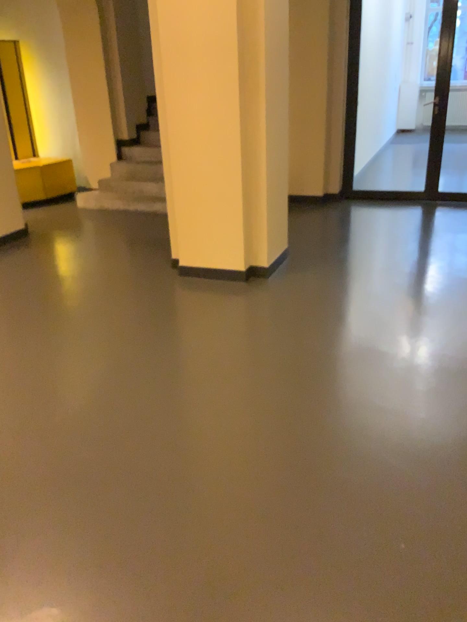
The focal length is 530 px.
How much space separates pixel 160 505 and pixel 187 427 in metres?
0.46

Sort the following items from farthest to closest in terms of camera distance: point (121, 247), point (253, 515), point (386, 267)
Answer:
point (121, 247) → point (386, 267) → point (253, 515)

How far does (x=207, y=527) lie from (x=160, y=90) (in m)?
2.85

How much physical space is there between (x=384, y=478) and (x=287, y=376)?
2.63ft

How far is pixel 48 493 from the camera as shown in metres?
1.92

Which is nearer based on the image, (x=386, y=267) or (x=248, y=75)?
(x=248, y=75)

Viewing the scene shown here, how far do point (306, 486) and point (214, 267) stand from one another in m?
2.27

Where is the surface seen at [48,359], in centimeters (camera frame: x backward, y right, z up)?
(-288, -101, -30)

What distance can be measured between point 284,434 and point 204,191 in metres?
2.06

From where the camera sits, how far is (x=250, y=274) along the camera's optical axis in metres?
3.91

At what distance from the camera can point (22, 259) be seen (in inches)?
183

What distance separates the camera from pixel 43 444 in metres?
2.19

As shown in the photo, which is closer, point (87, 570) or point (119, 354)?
point (87, 570)

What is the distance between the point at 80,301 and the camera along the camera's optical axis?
144 inches

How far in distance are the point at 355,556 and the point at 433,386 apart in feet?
3.64

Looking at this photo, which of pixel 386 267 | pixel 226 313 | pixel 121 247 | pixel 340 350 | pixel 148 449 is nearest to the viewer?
pixel 148 449

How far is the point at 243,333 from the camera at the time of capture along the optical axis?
10.2 ft

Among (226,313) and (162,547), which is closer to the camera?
(162,547)

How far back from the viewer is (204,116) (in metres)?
3.50

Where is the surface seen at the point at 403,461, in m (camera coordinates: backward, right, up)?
(-2.02, 0.66, -0.61)

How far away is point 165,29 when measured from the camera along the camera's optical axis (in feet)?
11.0

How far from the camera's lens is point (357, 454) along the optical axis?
2064mm

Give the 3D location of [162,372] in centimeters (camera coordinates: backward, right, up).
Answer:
(-273, -36, -35)
